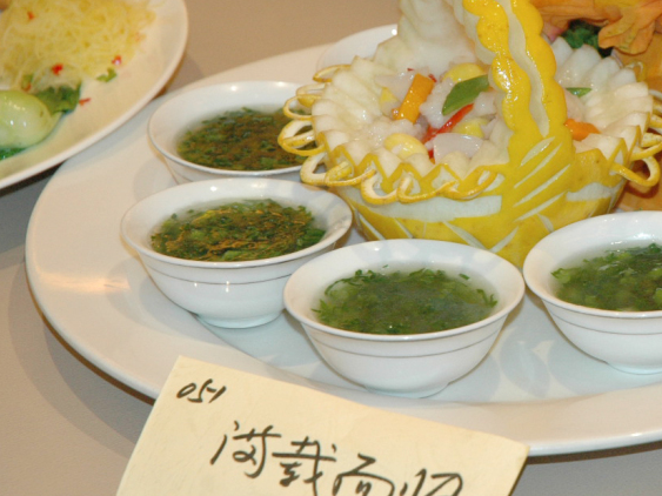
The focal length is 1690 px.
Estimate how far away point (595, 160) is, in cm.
82.0
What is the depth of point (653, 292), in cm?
77.2
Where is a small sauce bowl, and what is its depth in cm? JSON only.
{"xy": [643, 327], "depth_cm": 74.6}
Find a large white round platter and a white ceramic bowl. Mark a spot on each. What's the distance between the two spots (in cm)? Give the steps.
Large white round platter: at (509, 375), depth ≈ 79.4 cm
White ceramic bowl: at (412, 350), depth ≈ 73.5 cm
Offset in the image plane ≈ 4.4 cm
Depth offset = 79.4 − 73.5 = 5.9 cm
Distance = √(offset in the image plane² + depth offset²) = √(4.4² + 5.9²) = 7.4 cm
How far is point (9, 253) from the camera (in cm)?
89.8
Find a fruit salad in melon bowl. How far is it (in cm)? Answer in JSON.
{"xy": [475, 112], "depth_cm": 86.1}
